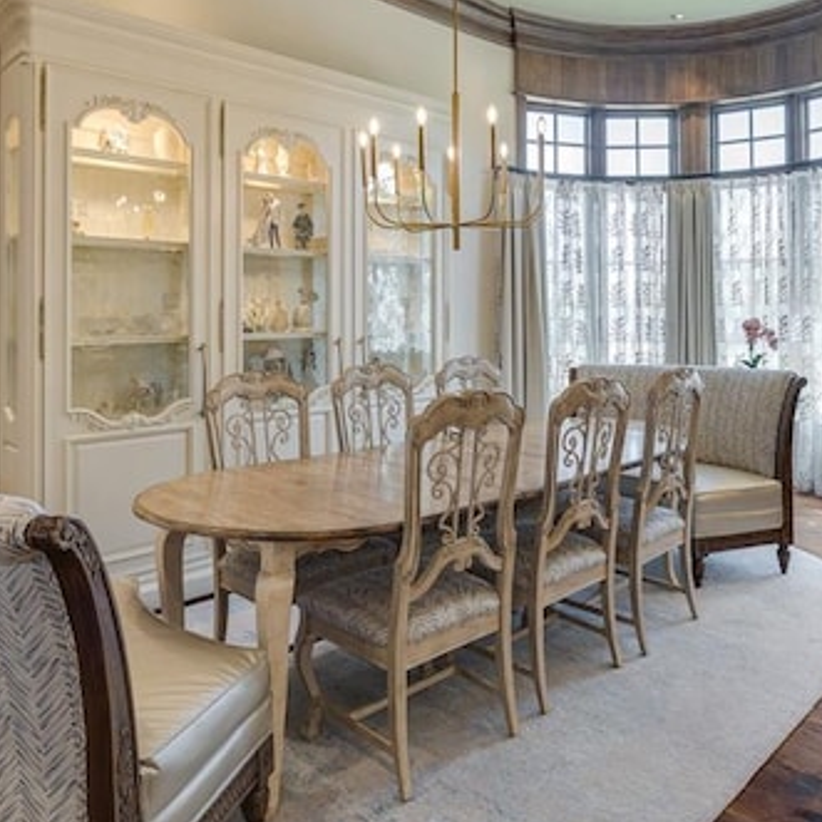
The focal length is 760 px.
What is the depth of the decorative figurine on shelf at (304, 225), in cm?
406.4
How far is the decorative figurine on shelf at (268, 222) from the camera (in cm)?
393.2
